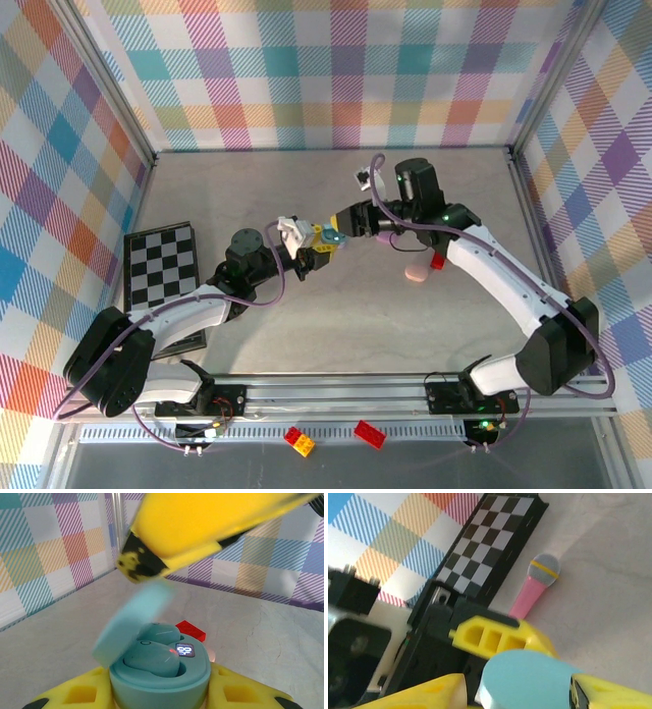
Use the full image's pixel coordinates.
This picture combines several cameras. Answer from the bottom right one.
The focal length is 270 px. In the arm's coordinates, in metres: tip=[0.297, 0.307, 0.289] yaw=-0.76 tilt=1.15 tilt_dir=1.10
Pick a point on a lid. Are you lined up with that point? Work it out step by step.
Lid: at (530, 695)
Going straight down, the gripper lands at: (529, 692)
Offset right in the image: about 0.000 m
Offset up in the image: about 0.000 m
Image right, in the arm's axes = (cos(yaw), sin(yaw)) = (cos(-0.76), sin(-0.76)) = (0.725, -0.689)
Image up, in the arm's axes = (-sin(yaw), cos(yaw)) = (0.689, 0.725)
Move = offset right * image right + offset up * image up = 0.000 * (0.725, -0.689) + 0.000 * (0.689, 0.725) = (0.000, 0.000) m
Goal = tip + move = (0.297, 0.307) + (0.000, 0.000) = (0.297, 0.307) m
Distance to move = sqrt(0.000^2 + 0.000^2) = 0.000 m
Lined up (within 0.02 m)? 0.000 < 0.02, so yes
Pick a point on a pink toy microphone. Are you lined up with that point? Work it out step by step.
Pink toy microphone: at (533, 588)
Going straight down, the gripper lands at: (529, 692)
Offset right in the image: about -0.124 m
Offset up in the image: about 0.225 m
Image right, in the arm's axes = (cos(yaw), sin(yaw)) = (cos(-0.76), sin(-0.76)) = (0.725, -0.689)
Image up, in the arm's axes = (-sin(yaw), cos(yaw)) = (0.689, 0.725)
Move = offset right * image right + offset up * image up = -0.124 * (0.725, -0.689) + 0.225 * (0.689, 0.725) = (0.065, 0.249) m
Goal = tip + move = (0.297, 0.307) + (0.065, 0.249) = (0.362, 0.556) m
Distance to move = sqrt(0.065^2 + 0.249^2) = 0.257 m
Lined up (within 0.02 m)? 0.257 >= 0.02, so no
